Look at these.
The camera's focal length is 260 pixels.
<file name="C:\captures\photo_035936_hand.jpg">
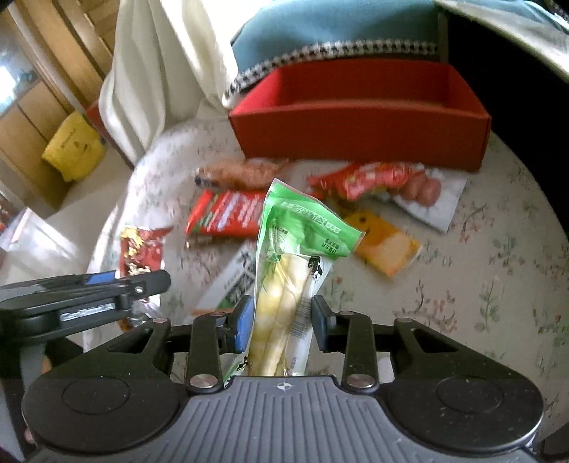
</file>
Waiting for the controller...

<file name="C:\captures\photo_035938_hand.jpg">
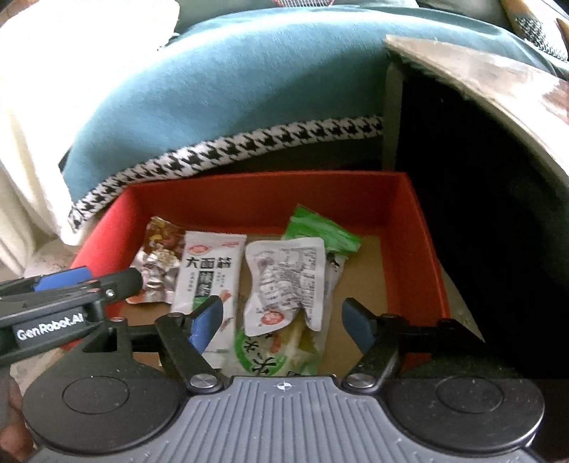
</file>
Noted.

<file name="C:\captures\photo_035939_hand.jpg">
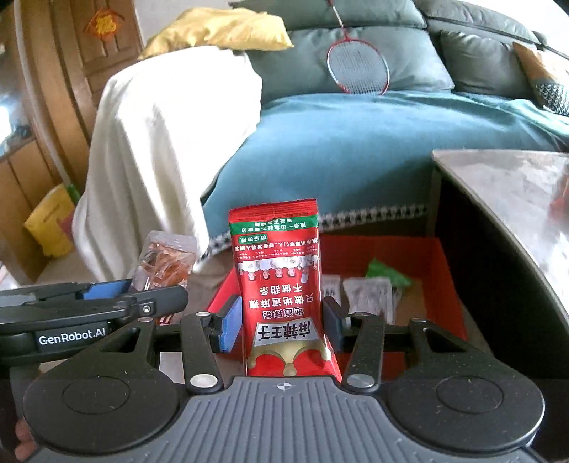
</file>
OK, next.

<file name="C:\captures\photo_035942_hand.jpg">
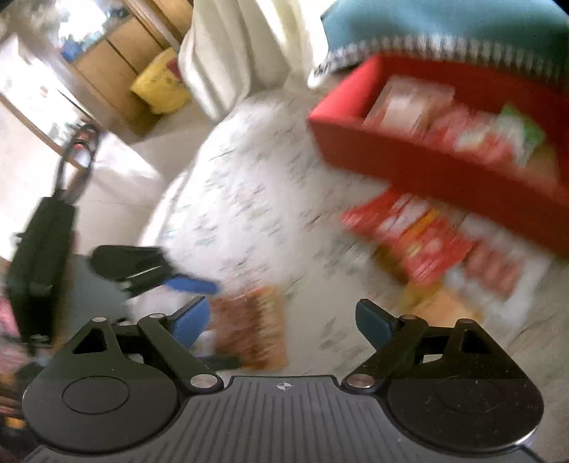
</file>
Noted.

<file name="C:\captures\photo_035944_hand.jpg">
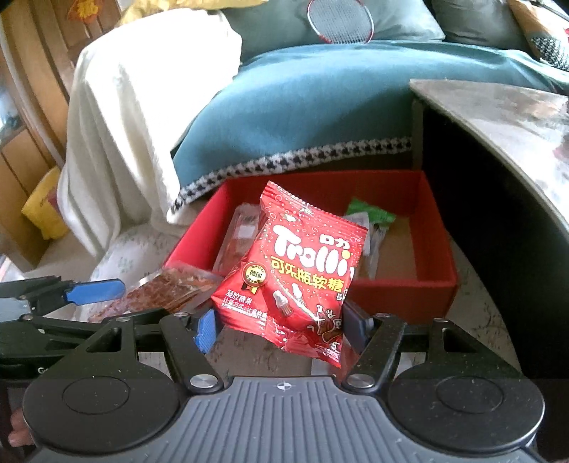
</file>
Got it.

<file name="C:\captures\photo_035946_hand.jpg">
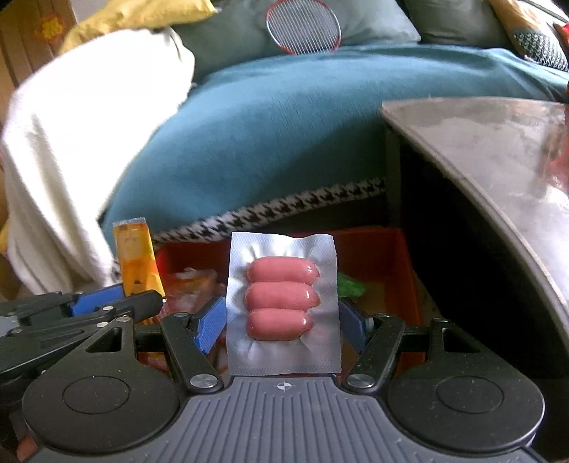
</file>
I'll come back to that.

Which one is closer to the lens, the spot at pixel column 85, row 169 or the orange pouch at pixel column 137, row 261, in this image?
The nearer one is the orange pouch at pixel column 137, row 261.
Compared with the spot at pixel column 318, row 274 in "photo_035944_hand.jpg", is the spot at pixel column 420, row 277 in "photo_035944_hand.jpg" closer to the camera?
no
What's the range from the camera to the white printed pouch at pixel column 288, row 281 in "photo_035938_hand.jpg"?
Looks like 18.7 centimeters.
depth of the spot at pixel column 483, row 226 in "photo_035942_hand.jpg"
Around 18.6 centimeters.
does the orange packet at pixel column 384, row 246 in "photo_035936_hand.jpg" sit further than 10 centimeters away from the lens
yes
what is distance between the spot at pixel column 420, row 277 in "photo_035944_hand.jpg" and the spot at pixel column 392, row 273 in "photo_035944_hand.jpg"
3.2 centimeters
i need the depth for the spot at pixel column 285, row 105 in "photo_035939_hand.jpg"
Its depth is about 65.3 centimeters.
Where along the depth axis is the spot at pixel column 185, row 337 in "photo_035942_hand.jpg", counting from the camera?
Roughly 9.6 centimeters from the viewpoint.
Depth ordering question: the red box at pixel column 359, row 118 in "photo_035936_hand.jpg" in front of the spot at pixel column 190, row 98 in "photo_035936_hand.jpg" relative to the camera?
yes
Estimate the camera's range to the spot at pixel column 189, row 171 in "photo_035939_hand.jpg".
Maybe 33.9 centimeters.
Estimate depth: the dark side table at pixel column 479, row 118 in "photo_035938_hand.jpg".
Roughly 10.8 centimeters from the viewpoint.
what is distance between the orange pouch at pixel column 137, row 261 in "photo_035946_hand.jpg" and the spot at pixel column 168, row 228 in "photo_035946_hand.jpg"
12.0 centimeters or so.
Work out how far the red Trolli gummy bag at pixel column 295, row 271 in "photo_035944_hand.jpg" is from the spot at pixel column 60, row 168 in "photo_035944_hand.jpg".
They're about 193.0 centimeters apart.
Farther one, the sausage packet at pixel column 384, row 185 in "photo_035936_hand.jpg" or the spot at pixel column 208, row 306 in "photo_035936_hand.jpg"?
Probably the spot at pixel column 208, row 306 in "photo_035936_hand.jpg".
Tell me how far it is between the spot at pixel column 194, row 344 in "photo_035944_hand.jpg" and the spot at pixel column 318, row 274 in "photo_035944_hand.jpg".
It comes to 7.4 centimeters.
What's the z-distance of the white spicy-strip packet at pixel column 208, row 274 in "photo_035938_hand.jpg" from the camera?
Roughly 22.6 centimeters.
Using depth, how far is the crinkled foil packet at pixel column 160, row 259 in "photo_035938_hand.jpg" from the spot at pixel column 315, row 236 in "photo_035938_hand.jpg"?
approx 14.6 centimeters
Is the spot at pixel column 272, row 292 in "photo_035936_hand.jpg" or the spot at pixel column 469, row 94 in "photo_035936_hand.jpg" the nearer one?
Closer: the spot at pixel column 272, row 292 in "photo_035936_hand.jpg"
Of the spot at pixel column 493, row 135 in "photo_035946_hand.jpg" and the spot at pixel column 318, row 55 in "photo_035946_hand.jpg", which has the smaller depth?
I'd say the spot at pixel column 493, row 135 in "photo_035946_hand.jpg".
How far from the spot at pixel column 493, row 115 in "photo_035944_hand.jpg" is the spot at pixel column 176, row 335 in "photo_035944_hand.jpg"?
It comes to 31.0 centimeters.
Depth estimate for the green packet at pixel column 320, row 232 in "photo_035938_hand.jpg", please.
Approximately 22.6 centimeters.
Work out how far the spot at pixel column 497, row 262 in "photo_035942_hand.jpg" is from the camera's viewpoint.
Estimated at 16.2 centimeters.
